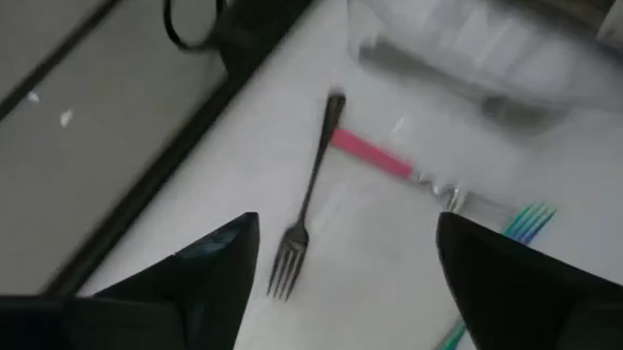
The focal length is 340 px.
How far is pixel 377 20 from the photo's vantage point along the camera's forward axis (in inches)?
15.43

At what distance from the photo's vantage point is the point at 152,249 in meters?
0.329

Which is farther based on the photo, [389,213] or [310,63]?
[310,63]

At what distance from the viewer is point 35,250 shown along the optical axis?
1.178m

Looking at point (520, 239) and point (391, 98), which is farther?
point (391, 98)

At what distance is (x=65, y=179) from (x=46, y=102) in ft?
1.117

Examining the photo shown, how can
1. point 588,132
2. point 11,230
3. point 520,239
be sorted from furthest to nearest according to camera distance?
point 11,230, point 588,132, point 520,239

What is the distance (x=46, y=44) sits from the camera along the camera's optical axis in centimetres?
140.1

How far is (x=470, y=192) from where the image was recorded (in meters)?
0.332

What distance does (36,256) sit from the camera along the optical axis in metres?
1.172

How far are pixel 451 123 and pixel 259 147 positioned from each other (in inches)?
7.96

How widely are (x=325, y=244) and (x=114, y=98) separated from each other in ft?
4.328

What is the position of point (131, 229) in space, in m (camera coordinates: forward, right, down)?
(0.334, -0.176, 0.053)

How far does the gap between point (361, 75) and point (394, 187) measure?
5.10 inches

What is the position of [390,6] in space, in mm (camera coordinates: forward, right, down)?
(399, 93, -198)

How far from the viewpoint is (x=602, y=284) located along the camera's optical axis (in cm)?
6.1

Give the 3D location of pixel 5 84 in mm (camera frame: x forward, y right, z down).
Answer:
(1356, -1218, -359)

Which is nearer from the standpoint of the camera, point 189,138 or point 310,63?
point 189,138

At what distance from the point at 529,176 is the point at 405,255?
0.498ft

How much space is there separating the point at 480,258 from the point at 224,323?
6.2 centimetres

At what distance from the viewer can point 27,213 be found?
1214mm

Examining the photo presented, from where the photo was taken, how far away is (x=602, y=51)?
14.48 inches

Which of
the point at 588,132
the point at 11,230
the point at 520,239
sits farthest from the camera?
the point at 11,230
